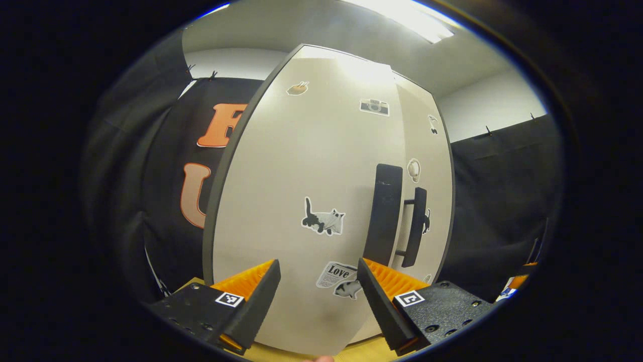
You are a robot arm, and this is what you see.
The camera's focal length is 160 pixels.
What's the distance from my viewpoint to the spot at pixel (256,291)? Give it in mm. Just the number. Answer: 79
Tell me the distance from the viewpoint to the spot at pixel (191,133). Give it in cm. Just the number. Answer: 57.1
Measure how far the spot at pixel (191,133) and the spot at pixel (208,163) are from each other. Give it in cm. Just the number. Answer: 23.3
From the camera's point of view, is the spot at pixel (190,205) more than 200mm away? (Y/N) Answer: Y.
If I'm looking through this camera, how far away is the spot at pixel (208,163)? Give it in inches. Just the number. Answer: 23.3
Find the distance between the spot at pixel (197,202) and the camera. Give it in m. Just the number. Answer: 0.555
